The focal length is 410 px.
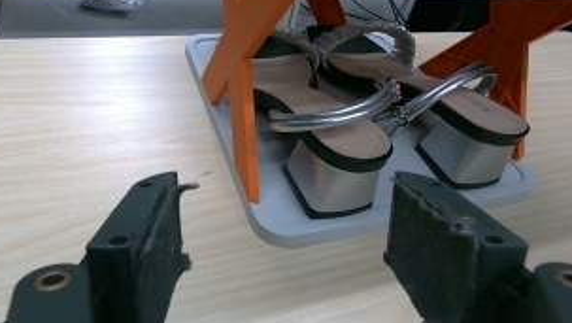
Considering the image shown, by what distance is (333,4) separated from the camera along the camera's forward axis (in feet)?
1.485

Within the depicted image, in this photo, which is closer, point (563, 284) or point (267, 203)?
point (563, 284)

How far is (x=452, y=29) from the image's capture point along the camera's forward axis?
158.8cm

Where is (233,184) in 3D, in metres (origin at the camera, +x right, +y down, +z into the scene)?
(-0.039, 0.017, 0.295)

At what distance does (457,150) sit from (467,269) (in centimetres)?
25.3

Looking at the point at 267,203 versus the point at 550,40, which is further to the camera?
the point at 550,40

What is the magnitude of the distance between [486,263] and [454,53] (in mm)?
378

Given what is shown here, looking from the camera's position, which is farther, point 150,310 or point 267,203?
point 267,203

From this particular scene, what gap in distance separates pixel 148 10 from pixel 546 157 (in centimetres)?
188.7

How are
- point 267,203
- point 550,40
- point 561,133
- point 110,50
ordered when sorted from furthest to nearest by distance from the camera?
point 550,40 > point 561,133 > point 110,50 > point 267,203

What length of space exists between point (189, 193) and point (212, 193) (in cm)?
1.6

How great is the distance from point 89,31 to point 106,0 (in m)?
0.228

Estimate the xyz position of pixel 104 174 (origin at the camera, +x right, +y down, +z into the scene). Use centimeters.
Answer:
(-12.8, 0.9, 27.8)

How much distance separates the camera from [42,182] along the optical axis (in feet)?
0.862

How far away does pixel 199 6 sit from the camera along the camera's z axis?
2024 millimetres

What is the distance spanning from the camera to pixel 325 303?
9.49 inches

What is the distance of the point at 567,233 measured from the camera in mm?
326

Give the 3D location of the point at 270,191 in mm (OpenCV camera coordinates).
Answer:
(-11, 21, 282)

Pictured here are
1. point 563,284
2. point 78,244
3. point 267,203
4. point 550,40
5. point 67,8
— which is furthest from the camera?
point 67,8

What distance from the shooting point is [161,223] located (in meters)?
0.082

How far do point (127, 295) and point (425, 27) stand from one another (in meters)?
1.797

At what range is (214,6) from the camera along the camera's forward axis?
2.055 m

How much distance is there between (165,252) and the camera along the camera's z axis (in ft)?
0.279
